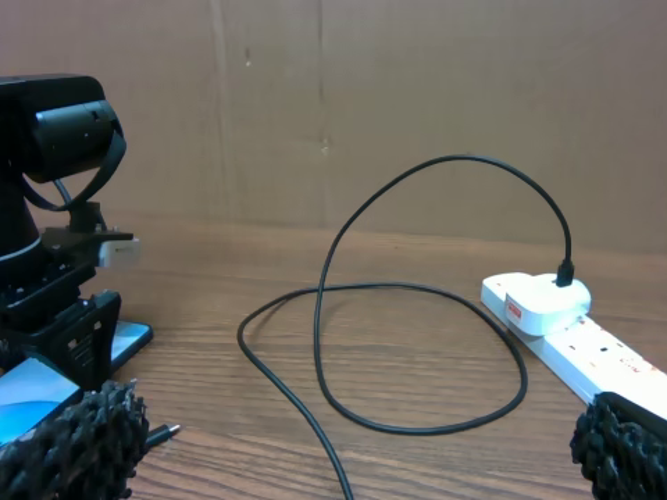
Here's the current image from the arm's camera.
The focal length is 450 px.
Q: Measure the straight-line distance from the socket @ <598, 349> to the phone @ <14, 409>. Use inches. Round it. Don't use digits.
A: Eighteen inches
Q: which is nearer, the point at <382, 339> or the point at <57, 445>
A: The point at <57, 445>
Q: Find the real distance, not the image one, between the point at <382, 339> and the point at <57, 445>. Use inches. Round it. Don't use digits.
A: Fourteen inches
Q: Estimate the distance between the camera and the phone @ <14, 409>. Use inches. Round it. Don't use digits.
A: Fourteen inches
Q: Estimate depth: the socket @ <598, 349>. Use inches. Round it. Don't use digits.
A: Fourteen inches
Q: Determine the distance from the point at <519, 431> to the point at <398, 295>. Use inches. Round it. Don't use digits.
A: Eight inches
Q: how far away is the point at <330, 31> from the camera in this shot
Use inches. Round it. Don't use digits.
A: Twenty-two inches
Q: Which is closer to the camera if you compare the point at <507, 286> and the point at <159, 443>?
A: The point at <159, 443>
